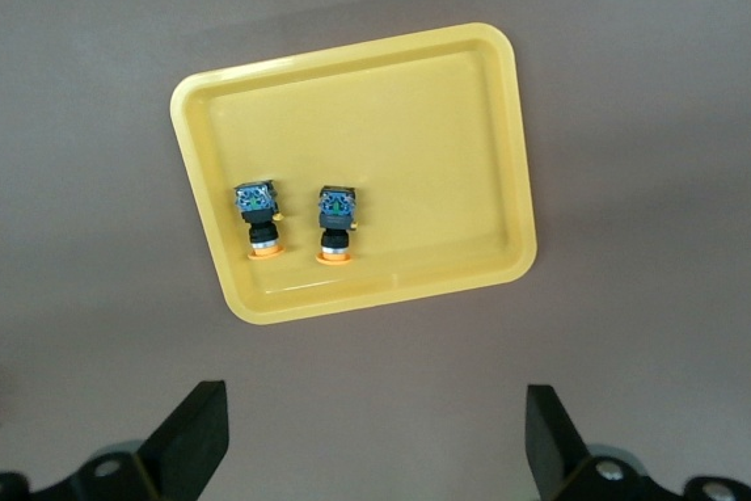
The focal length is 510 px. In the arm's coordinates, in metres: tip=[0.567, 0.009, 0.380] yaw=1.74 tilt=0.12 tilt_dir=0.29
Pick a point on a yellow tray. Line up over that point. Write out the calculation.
Yellow tray: pixel (408, 120)
Going straight down, the gripper lands at: (396, 183)
Gap right in the image ≈ 0.013 m
Gap up in the image ≈ 0.067 m
Image right, in the arm's axes = (cos(yaw), sin(yaw)) = (cos(1.74), sin(1.74)) = (-0.168, 0.986)
Image up, in the arm's axes = (-sin(yaw), cos(yaw)) = (-0.986, -0.168)
Move = gap right * image right + gap up * image up = 0.013 * (-0.168, 0.986) + 0.067 * (-0.986, -0.168) = (-0.068, 0.002) m
Target = tip + move = (0.567, 0.009) + (-0.068, 0.002) = (0.499, 0.011) m
Length of the move = sqrt((-0.068)^2 + 0.002^2) = 0.068 m
Lined up already (within 0.02 m)? 0.068 >= 0.02, so no
